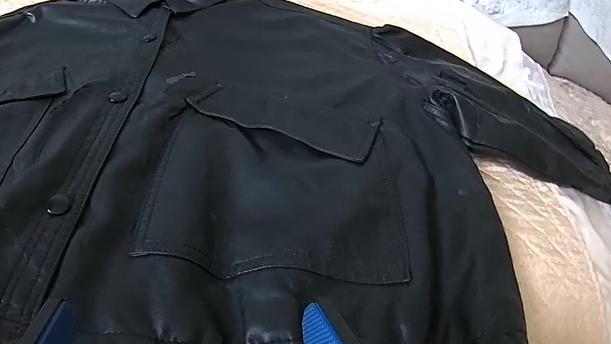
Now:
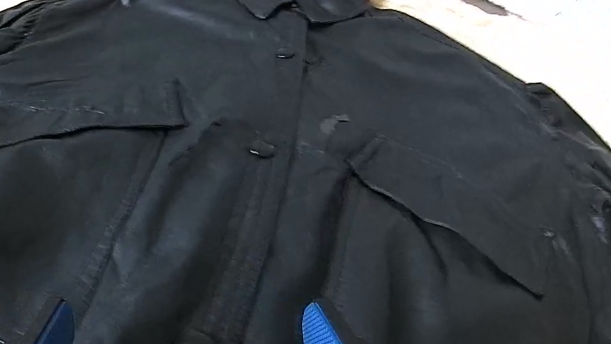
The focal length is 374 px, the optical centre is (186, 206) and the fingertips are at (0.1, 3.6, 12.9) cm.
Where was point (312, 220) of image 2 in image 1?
[145, 131]
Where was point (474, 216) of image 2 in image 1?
[295, 119]
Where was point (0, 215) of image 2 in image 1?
out of view
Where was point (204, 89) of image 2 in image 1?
[82, 69]
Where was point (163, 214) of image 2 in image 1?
[45, 140]
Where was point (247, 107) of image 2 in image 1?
[109, 74]
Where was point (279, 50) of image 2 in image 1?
[144, 36]
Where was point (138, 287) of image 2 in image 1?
[24, 177]
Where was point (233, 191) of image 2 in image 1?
[92, 121]
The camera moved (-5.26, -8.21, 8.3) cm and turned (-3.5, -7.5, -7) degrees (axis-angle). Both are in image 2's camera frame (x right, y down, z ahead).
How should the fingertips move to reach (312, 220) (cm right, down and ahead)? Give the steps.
Match in image 1: (145, 131)
Lens distortion: small
Without the rotation = (145, 131) rotated by (3.5, 7.5, 7) degrees = (205, 106)
Shift in y = 106 - 220 = -114 px
Pixels from centre = 106 - 206 = -100 px
Depth = (focal length * move down - pixels from centre * move ahead) / shift = (374 * (-8.21) - (-100) * 8.3) / (-114) = (-3070.54 - (-830)) / (-114) = -2240.54 / (-114) = 19.7 cm
Right of the camera: about 6.9 cm
Down from the camera: about 0.7 cm
From the fingertips = (right, down, depth) - fingertips = (6.9, 0.7, 19.7) - (0.1, 3.6, 12.9) = (6.8, -2.9, 6.8) cm
If I closed now, would that point be between the fingertips? no
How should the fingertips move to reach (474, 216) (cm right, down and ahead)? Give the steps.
Match in image 1: (295, 119)
Lens distortion: too large to triangulate
Estimated depth: about 19.0 cm
Right of the camera: about 18.7 cm
Down from the camera: about 0.6 cm
From the fingertips = (right, down, depth) - fingertips = (18.7, 0.6, 19.0) - (0.1, 3.6, 12.9) = (18.6, -3.0, 6.1) cm
If I closed now, would that point be between the fingertips? no
